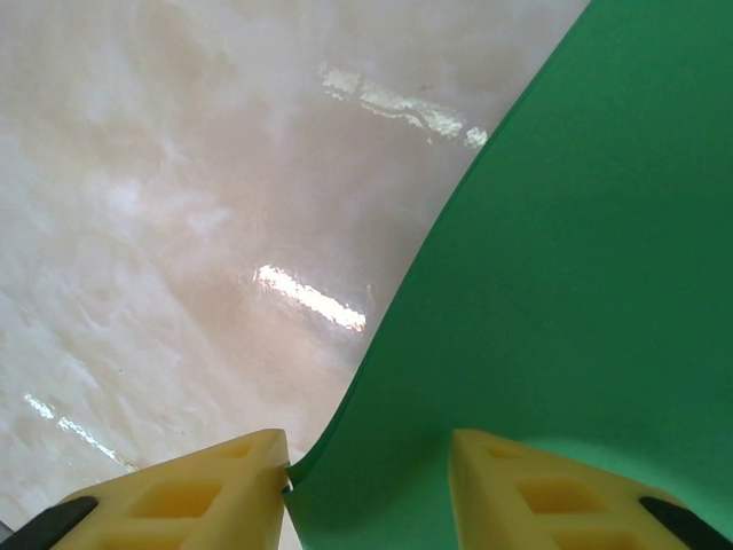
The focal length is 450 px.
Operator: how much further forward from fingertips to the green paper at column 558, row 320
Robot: Approx. 0.009 metres.
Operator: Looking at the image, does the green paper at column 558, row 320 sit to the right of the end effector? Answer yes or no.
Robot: yes
